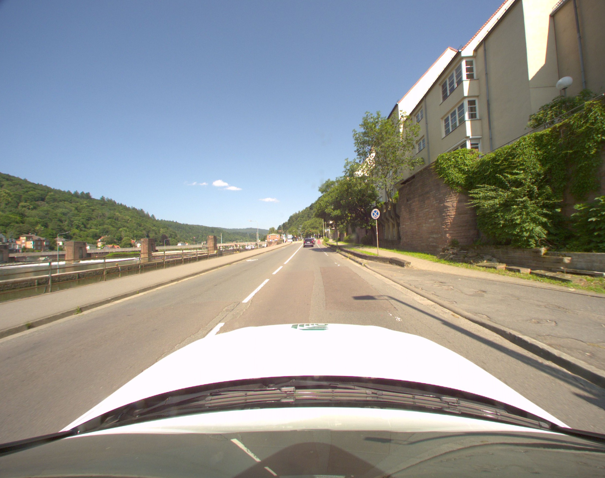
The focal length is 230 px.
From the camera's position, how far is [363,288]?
6.87m

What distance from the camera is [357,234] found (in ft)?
128

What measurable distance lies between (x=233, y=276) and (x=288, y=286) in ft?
12.7

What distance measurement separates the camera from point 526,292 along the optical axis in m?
5.34

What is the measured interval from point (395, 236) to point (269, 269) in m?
15.4

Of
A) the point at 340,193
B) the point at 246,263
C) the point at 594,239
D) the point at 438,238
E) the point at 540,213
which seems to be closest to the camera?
the point at 594,239

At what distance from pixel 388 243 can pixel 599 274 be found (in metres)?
15.9

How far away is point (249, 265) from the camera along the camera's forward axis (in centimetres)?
1520

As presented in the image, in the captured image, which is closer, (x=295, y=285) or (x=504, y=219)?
(x=295, y=285)

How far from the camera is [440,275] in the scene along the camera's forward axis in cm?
803

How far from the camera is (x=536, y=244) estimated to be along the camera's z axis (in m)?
7.73

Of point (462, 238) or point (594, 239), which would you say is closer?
point (594, 239)

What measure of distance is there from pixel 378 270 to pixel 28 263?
12206 mm

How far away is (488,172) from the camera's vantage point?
10.2 metres

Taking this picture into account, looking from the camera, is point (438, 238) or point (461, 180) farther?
point (438, 238)

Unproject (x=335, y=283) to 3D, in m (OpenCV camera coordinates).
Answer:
(0.97, 1.53, 7.62)

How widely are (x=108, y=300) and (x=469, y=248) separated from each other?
14.4 metres

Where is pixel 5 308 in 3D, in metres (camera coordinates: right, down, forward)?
(-7.74, 1.80, 5.81)

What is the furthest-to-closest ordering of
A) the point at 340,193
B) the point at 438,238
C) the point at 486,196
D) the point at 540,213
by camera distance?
the point at 340,193
the point at 438,238
the point at 486,196
the point at 540,213

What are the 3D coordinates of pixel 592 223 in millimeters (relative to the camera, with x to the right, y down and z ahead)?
(8202, -410, 6491)

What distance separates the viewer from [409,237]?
1720 cm

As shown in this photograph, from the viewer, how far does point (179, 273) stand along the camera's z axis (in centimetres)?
1168

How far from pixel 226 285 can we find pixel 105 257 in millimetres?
6146
